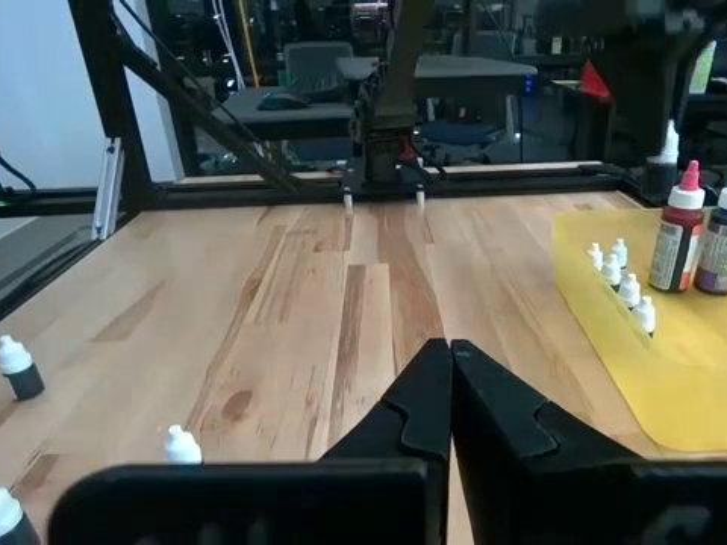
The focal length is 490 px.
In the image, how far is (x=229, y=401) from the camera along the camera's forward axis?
0.347 metres

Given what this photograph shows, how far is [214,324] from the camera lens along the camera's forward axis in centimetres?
43.9

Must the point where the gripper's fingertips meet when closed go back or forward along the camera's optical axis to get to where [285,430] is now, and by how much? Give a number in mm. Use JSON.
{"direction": "forward", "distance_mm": 211}

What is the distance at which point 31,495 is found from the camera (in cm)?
28.5

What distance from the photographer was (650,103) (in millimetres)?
290

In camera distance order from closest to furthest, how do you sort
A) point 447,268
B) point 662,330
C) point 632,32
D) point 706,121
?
point 632,32 < point 662,330 < point 447,268 < point 706,121

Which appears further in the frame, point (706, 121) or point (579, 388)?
point (706, 121)

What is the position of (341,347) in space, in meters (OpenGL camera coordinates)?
(-0.016, -0.059, -0.398)

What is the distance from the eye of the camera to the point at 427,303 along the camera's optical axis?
0.452m

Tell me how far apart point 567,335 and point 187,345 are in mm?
305

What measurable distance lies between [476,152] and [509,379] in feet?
9.046

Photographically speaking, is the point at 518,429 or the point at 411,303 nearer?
the point at 518,429

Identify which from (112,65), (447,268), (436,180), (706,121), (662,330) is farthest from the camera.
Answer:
(706,121)

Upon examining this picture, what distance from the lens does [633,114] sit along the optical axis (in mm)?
299

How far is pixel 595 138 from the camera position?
7.719ft

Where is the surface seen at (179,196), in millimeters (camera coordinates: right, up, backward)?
(-263, 110, -739)

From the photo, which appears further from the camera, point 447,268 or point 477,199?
point 477,199

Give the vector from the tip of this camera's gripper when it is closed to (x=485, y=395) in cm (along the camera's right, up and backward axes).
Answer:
(0.0, -0.1, 3.1)

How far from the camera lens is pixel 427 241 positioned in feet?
1.913

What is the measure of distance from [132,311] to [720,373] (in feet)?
1.497

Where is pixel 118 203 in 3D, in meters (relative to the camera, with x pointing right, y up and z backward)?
(-0.319, 0.091, -0.679)

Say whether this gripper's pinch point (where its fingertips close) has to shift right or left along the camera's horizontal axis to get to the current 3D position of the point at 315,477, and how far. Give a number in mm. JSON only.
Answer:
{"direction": "left", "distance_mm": 23}

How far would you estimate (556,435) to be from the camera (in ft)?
0.205

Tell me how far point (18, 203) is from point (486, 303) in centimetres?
66.4

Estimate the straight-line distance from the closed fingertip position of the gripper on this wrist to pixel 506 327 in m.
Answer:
0.315

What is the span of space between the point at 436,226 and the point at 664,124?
0.349m

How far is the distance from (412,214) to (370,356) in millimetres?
324
